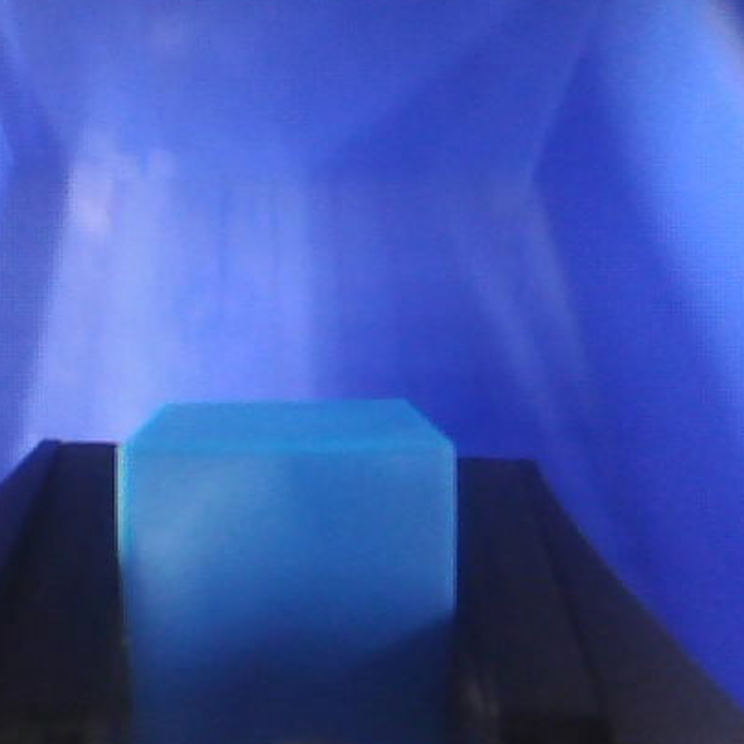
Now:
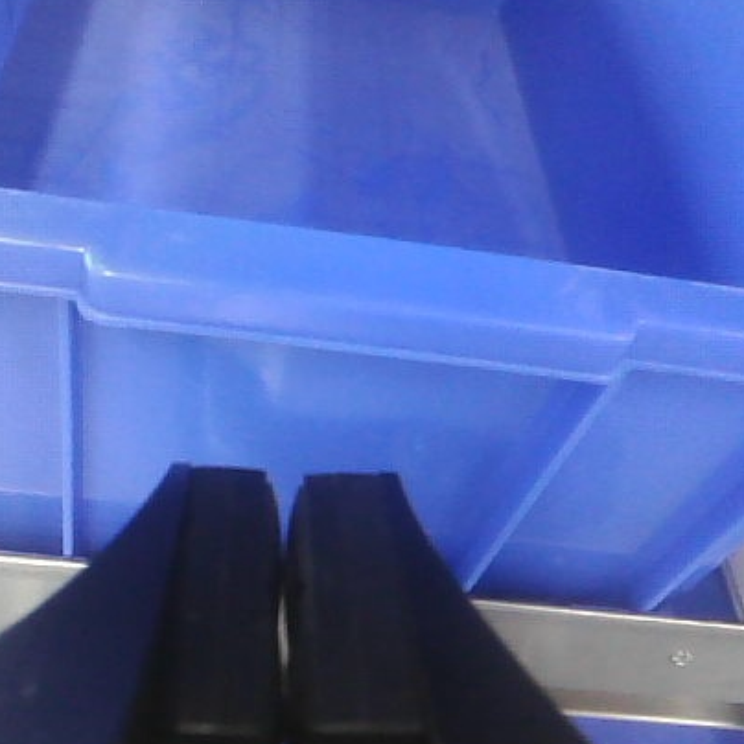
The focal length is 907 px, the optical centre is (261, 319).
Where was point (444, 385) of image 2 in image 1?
out of view
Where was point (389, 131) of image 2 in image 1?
[416, 382]
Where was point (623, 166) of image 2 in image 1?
[712, 486]
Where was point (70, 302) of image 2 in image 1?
out of view
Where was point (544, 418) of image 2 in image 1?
out of view
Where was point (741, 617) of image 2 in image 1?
out of view
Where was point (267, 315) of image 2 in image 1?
out of view
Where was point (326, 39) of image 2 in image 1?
[334, 248]
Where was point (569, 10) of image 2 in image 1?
[622, 219]
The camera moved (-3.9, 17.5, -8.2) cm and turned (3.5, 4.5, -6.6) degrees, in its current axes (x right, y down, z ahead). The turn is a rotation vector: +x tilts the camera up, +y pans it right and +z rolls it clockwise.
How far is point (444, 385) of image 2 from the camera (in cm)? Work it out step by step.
Same point in image 1: out of view, so can't triangulate
Depth by eye ≈ 23.6 cm
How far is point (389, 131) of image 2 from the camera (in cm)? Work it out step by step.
Same point in image 1: (416, 382)
Lens distortion: small
Without the rotation = (416, 382) rotated by (-3.5, -4.5, 6.6) degrees = (333, 450)
Disparity in y = 450 − 131 = 319 px
Pixels from centre = 450 − 319 = 131 px
Depth = (focal length × move down − pixels from centre × move ahead) ÷ disparity = (907 × 17.5 − 131 × (-8.2)) ÷ 319 = (15872.5 − (-1074.2)) ÷ 319 = 16946.7 ÷ 319 = 53.1 cm
